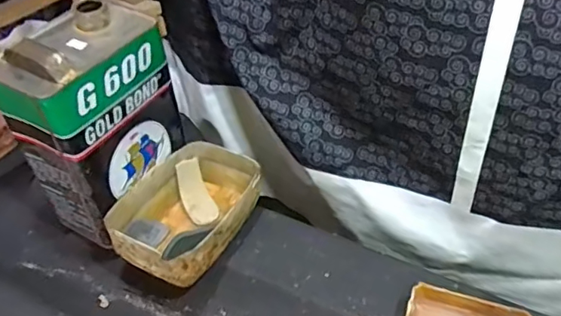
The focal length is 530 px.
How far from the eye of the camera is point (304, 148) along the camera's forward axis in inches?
31.58

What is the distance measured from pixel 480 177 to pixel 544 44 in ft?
0.661

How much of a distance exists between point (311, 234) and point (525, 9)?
35.2 cm

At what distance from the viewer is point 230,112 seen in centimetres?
92.4

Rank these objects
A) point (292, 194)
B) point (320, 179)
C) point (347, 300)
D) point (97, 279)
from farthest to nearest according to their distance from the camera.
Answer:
point (292, 194) → point (320, 179) → point (97, 279) → point (347, 300)

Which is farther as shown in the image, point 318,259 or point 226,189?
point 226,189

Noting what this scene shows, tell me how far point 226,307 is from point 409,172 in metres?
0.330

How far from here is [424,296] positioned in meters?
0.558

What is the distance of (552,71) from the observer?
1.876ft

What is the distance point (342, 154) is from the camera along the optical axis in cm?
79.3

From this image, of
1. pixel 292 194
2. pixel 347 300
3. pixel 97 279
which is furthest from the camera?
pixel 292 194

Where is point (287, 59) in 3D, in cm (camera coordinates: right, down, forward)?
(1.1, -14.5, 78.1)

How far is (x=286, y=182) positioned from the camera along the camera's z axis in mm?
1016

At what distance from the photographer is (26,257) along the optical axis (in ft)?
2.296

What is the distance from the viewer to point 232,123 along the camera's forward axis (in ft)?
3.058

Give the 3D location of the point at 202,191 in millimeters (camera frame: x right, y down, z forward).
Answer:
(-102, 45, 702)

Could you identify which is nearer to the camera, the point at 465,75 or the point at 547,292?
the point at 465,75

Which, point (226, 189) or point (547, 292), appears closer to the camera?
point (226, 189)

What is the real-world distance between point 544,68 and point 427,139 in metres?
0.178

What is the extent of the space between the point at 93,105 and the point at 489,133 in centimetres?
46.4

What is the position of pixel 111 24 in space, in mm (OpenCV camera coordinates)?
(-184, -146, 593)

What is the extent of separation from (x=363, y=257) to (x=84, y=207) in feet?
1.083

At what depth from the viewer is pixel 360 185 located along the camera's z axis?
2.627 ft
